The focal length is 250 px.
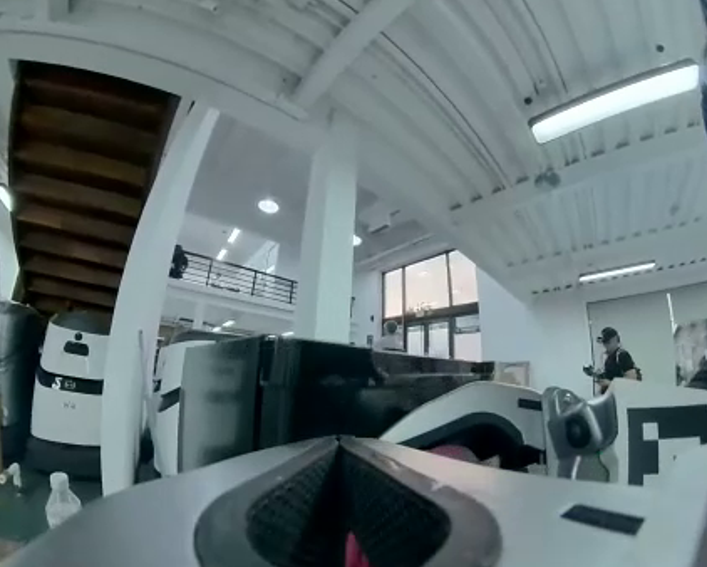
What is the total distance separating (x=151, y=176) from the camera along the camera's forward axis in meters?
1.561

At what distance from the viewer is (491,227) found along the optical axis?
2967mm

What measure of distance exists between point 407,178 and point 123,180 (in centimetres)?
232.5

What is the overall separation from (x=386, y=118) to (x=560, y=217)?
2.385 m

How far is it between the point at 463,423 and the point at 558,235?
155.75 inches

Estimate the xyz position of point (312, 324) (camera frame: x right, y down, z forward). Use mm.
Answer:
(-204, 203, 1230)

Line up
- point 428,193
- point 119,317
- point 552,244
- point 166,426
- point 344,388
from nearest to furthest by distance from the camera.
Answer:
point 344,388, point 119,317, point 166,426, point 428,193, point 552,244

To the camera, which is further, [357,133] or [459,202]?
[459,202]

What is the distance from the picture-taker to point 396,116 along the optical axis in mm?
1722

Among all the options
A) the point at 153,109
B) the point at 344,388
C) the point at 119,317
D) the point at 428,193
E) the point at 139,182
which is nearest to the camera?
the point at 344,388

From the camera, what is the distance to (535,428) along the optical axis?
0.376 feet

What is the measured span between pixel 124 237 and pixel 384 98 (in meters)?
2.354

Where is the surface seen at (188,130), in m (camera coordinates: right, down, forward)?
(-0.929, -0.921, 1.198)

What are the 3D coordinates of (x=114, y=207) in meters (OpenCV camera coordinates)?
(-1.889, -0.677, 1.521)

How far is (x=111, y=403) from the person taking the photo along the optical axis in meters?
0.708

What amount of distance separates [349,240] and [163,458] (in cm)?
163.2

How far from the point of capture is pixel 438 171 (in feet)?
7.313

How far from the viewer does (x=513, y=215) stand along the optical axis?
2.691 meters

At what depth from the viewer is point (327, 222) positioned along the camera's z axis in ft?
4.602

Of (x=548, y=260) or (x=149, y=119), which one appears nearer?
(x=149, y=119)

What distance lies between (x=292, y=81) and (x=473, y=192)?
192.8 centimetres

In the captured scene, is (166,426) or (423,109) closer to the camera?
(166,426)

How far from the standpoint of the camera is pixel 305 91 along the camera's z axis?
1.358 metres
